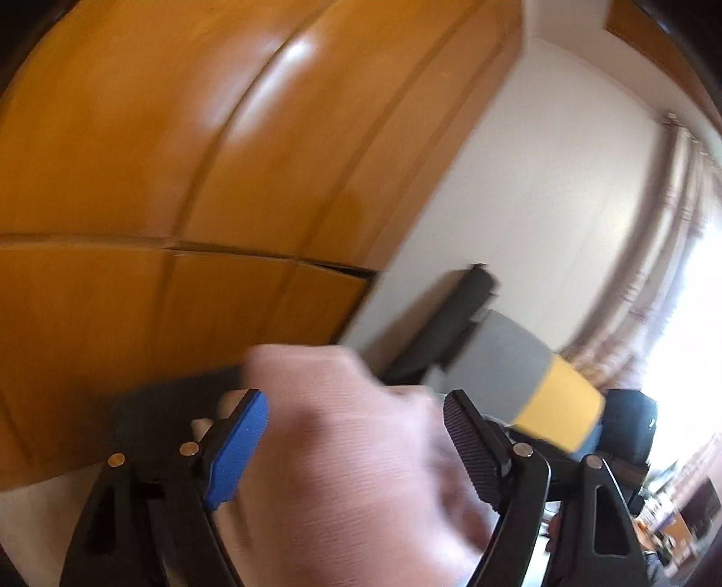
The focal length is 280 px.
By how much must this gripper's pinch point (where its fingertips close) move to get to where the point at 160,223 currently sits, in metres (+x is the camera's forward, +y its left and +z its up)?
(0.212, 0.303, 0.178)

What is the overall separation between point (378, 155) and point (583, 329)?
4.026 ft

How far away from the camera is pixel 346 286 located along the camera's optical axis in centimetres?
107.6

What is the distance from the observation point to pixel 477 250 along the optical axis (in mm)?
1230

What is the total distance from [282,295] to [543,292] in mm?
1159

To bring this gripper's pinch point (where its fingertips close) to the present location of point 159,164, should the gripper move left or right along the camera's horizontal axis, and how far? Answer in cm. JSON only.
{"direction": "left", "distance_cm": 27.3}

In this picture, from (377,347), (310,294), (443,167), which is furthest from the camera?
(377,347)

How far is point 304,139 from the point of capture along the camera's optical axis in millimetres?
466

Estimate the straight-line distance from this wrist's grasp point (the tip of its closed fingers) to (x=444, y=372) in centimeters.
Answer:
103.8

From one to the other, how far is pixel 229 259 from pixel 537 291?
4.190 ft

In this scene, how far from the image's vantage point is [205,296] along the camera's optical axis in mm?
530

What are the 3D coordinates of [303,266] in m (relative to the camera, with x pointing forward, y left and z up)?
(0.761, 0.140, 0.134)

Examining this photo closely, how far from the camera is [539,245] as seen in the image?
1095 millimetres

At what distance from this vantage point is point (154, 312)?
0.434 m

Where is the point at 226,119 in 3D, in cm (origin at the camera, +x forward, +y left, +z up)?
(31.3, 19.4, 29.5)

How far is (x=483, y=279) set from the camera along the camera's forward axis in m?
1.120

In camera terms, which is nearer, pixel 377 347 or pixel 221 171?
pixel 221 171

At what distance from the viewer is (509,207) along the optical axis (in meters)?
1.137

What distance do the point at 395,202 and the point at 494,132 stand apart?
2.587ft

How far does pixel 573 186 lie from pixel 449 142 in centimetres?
69.9

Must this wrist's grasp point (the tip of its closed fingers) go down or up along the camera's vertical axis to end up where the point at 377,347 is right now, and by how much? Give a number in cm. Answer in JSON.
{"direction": "down", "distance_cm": 14.0}

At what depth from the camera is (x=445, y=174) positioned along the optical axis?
1227 millimetres

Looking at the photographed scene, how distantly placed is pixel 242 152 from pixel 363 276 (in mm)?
820

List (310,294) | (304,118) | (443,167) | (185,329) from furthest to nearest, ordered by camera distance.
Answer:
(443,167)
(310,294)
(185,329)
(304,118)

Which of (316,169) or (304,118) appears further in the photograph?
(316,169)

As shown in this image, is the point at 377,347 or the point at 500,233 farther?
the point at 377,347

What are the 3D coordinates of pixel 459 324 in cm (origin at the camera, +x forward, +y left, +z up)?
(112.4, -44.7, -4.4)
